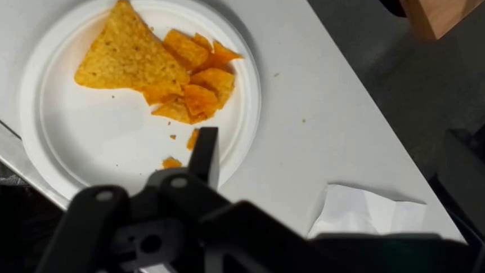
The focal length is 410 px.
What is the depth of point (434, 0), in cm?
39.6
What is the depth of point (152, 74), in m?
0.266
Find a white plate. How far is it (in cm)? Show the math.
Position in the image: (96, 141)
Edge pixels: (18, 103), (258, 78)
Span in the image = sqrt((258 - 18)^2 + (103 - 78)^2) = 241 px
Actual span ≈ 15.0 cm
Distance = focal length * actual span / span in the image = 410 * 15.0 / 241 = 25.5 cm
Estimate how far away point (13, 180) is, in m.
0.459
